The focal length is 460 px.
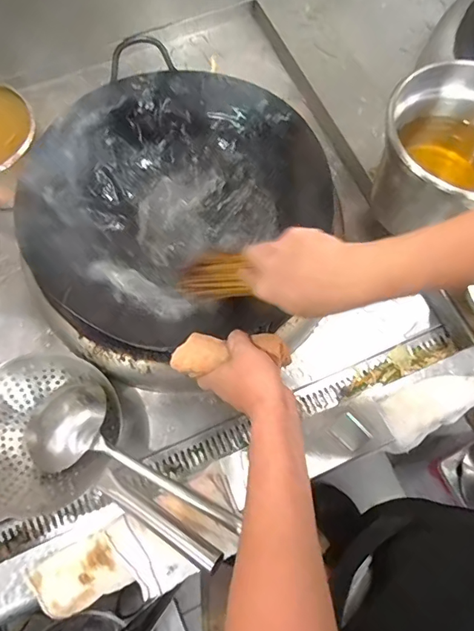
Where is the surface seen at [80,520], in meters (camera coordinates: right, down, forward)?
(-0.240, 0.315, 0.709)

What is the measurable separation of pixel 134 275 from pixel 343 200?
46.8cm

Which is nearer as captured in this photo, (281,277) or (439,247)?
(439,247)

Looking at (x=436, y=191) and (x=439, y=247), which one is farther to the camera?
(x=436, y=191)

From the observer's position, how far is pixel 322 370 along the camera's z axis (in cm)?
80.3

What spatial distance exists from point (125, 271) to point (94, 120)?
240 mm

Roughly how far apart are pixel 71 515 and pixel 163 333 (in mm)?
331

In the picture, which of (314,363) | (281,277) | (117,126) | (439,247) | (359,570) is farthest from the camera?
(314,363)

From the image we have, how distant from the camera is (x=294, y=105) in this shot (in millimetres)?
976

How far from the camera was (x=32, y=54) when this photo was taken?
137.1 centimetres

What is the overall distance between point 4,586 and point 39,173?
58.4 cm

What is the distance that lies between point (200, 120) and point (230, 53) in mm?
391

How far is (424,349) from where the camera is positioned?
0.803 metres

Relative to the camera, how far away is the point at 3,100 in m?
0.815

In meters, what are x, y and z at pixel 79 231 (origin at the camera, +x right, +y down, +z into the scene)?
(-0.234, -0.125, 0.686)

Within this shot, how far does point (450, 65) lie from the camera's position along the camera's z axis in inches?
26.96

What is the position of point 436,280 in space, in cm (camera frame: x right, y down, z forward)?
(17.5, -3.1, 40.6)

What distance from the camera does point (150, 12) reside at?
119.8cm

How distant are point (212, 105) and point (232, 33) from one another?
42.7cm

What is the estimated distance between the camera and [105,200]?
736mm

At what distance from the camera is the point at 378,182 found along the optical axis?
30.18 inches

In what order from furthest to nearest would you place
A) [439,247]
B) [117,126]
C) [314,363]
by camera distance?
[314,363] > [117,126] > [439,247]
